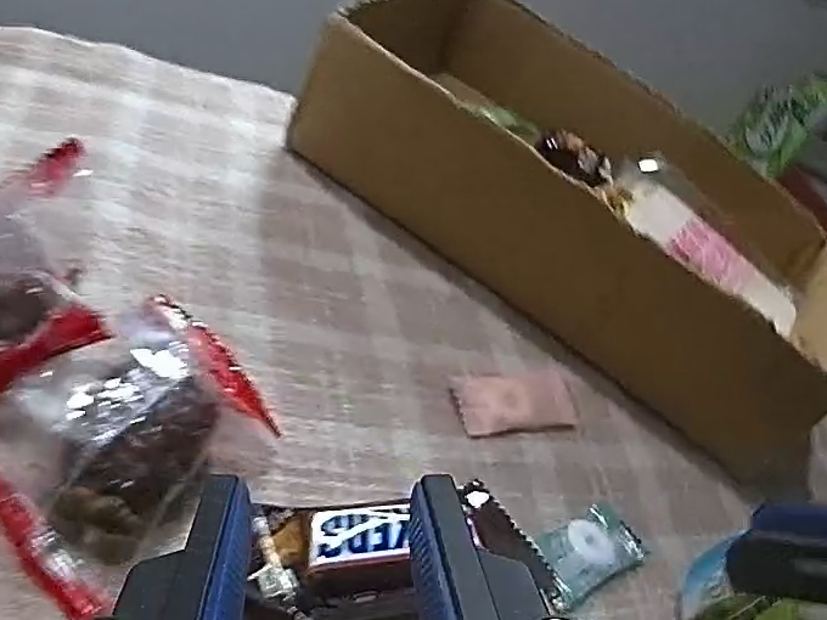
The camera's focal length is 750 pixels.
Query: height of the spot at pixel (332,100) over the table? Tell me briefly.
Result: Relative to the table, the height of the spot at pixel (332,100) is 3.3 centimeters.
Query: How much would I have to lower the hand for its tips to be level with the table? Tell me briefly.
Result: The fingertips are 5.7 centimeters off the table.
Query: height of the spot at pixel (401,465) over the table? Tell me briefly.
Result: Relative to the table, the height of the spot at pixel (401,465) is 0.0 centimeters.
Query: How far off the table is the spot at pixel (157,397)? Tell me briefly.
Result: Measured up from the table, the spot at pixel (157,397) is at 2.2 centimeters.
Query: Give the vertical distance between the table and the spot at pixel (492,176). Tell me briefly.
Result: The spot at pixel (492,176) is 4.5 centimeters above the table.
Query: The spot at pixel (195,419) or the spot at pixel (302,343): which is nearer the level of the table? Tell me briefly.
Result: The one that's lower is the spot at pixel (302,343).
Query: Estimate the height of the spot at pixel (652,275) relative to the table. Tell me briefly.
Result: Measured up from the table, the spot at pixel (652,275) is at 5.1 centimeters.
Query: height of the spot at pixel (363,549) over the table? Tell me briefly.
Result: The spot at pixel (363,549) is 2.0 centimeters above the table.
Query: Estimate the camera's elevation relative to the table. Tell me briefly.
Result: The camera is 16.5 centimeters above the table.
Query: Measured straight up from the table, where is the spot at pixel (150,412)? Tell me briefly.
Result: The spot at pixel (150,412) is 2.2 centimeters above the table.
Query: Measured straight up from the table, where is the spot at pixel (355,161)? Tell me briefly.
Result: The spot at pixel (355,161) is 1.5 centimeters above the table.
